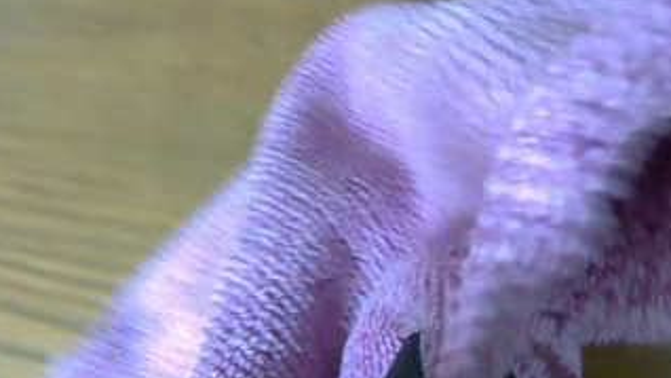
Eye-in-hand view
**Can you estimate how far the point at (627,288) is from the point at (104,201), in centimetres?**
Best guess: 16.7 centimeters.

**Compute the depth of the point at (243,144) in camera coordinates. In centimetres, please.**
I'd estimate 22.6 centimeters.

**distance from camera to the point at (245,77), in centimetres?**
It's 23.0 centimeters away.

